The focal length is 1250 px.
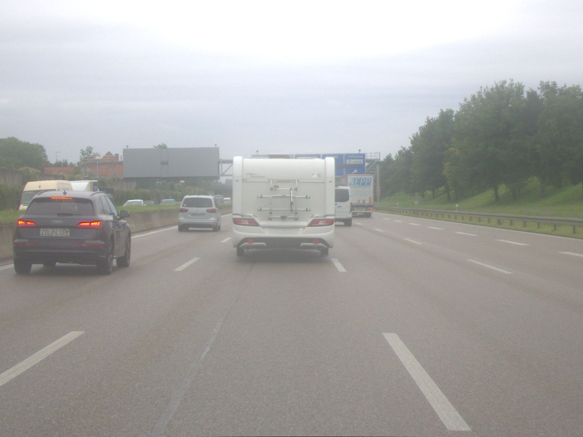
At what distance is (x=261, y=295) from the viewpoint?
19.8 m

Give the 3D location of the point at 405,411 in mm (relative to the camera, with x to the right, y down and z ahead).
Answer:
(839, 1408, 9159)

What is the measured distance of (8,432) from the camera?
819cm

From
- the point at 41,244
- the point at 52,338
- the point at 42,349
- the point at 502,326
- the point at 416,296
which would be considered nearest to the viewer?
the point at 42,349

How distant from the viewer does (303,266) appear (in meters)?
28.4

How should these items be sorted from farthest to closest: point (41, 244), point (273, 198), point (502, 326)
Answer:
point (273, 198), point (41, 244), point (502, 326)

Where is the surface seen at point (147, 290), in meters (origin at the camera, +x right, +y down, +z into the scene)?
(-2.36, 1.18, 20.44)

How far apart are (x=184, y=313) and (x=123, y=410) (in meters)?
7.60

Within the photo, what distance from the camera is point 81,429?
27.3ft

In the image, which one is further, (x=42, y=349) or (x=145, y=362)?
(x=42, y=349)

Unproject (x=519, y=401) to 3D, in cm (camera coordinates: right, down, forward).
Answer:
(176, 141, 964)

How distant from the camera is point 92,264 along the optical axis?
73.3 ft

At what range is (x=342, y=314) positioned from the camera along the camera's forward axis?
54.9 feet

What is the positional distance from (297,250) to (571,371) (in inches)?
812

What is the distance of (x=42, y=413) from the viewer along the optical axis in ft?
29.2

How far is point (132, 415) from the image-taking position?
9011 mm

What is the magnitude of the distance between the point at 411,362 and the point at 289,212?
55.2ft

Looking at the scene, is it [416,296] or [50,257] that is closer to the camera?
[416,296]

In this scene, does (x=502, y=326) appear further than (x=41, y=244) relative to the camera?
No

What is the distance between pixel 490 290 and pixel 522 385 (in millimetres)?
10989

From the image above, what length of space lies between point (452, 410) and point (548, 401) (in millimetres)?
936

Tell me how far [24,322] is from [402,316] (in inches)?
193

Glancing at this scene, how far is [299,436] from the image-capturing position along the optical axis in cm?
810
